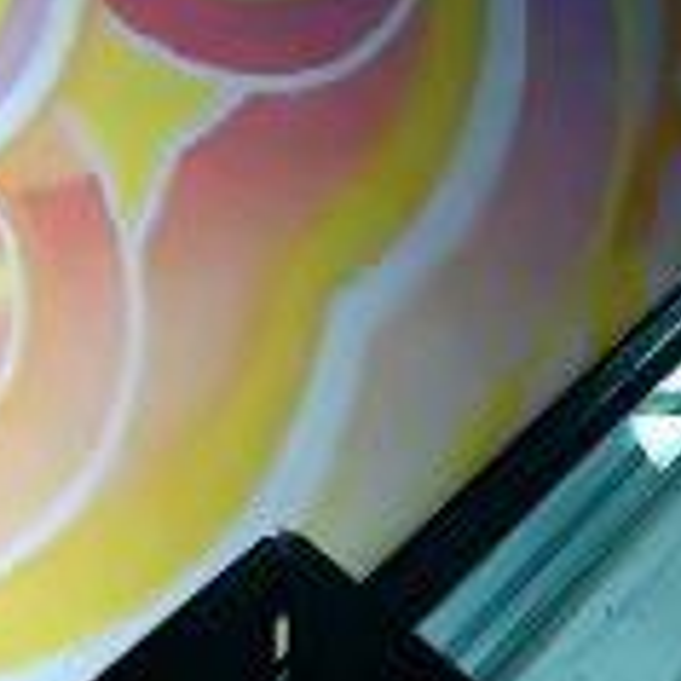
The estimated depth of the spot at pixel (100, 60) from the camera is 46.7 centimeters.
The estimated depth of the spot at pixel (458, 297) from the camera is 55.6 centimeters.
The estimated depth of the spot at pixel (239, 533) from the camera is 48.2 centimeters.
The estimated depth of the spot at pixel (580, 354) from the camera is 59.4 centimeters.
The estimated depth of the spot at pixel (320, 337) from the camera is 51.2 centimeters.
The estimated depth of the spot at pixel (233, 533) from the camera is 48.1 centimeters.
